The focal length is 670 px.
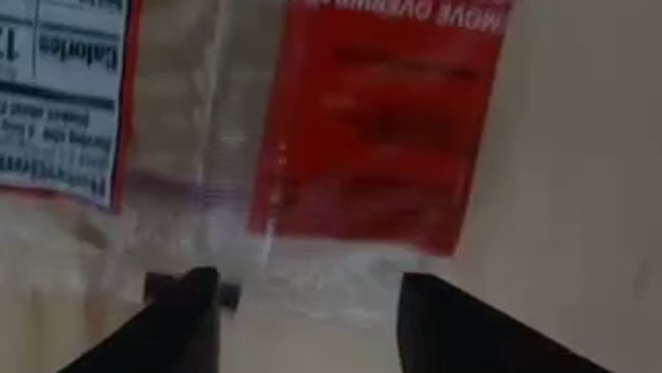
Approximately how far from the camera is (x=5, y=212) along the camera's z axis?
12.0 cm

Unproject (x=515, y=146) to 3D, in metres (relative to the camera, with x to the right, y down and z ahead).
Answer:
(0.036, -0.008, 0.135)

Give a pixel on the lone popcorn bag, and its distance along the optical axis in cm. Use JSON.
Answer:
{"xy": [216, 9], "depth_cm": 11.3}

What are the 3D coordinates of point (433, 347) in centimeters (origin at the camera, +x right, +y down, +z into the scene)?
(1.4, 2.2, 9.2)

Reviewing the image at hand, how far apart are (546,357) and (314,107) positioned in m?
0.06

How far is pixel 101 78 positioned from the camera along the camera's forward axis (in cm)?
11.1

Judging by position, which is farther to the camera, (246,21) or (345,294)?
(345,294)

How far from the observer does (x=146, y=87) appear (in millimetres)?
114

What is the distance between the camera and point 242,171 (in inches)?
4.78

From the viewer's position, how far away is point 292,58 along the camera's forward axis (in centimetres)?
11.4

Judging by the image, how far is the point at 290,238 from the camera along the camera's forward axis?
12.6 centimetres

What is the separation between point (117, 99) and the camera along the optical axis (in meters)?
0.11

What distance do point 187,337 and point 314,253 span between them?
0.05 m

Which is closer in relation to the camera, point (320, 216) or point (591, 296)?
point (320, 216)

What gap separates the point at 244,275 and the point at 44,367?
0.05 metres

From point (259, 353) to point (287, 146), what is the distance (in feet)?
0.16

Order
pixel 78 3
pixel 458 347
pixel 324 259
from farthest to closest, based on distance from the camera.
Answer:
pixel 324 259, pixel 78 3, pixel 458 347

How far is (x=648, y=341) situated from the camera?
0.15m
